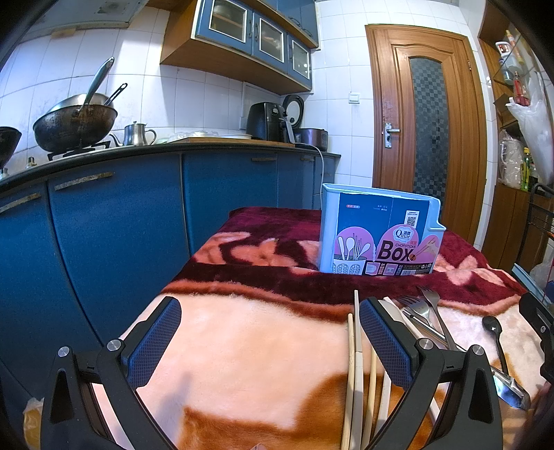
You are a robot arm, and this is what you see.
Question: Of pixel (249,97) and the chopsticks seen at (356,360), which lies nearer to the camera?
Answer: the chopsticks seen at (356,360)

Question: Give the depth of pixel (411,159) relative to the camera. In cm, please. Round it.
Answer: around 115 centimeters

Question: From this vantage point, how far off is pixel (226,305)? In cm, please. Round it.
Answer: around 21 centimeters

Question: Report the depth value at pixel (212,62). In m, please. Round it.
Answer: around 0.84 meters

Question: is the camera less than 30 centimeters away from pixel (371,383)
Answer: yes

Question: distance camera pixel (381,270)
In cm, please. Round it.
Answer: around 26 centimeters

